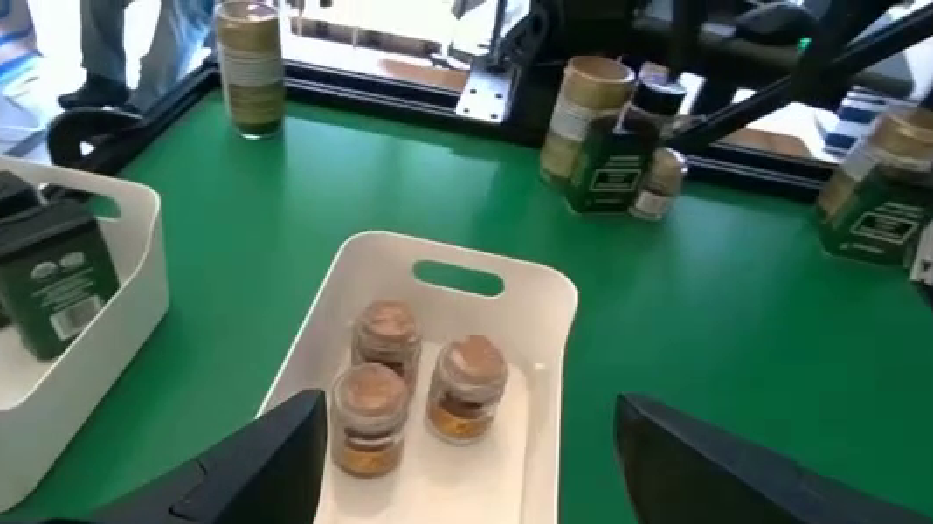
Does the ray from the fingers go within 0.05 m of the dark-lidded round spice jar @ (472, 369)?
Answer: no
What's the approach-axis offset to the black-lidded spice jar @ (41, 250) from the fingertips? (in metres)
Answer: 0.20 m
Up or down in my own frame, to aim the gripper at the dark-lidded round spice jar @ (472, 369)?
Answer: down
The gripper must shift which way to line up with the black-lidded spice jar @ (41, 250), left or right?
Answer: left
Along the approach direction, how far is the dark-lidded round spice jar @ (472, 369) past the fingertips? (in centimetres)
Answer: 18 cm
